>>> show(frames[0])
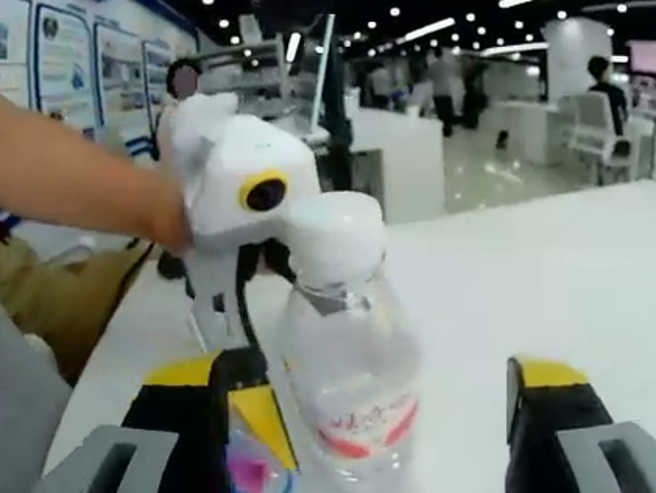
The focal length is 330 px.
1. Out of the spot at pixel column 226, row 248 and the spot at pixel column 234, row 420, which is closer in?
the spot at pixel column 234, row 420
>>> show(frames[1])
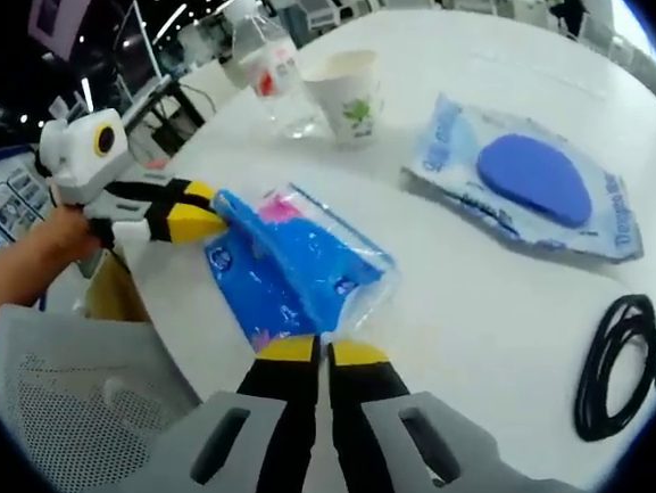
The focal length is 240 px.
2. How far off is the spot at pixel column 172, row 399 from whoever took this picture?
0.5 feet
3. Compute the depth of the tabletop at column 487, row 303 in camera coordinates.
0.4 feet
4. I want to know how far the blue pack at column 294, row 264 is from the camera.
0.5 feet
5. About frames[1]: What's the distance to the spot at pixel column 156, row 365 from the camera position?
0.5 feet
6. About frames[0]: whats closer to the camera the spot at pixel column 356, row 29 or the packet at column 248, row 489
the packet at column 248, row 489
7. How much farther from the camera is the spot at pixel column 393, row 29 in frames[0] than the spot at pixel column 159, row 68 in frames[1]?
12.4 feet
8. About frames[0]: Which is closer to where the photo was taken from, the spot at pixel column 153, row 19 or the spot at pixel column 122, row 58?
the spot at pixel column 122, row 58
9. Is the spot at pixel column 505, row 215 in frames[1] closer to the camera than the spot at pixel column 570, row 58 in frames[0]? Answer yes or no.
yes
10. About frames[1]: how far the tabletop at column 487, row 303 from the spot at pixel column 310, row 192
0.5 feet
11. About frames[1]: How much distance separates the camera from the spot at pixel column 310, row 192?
0.7 feet
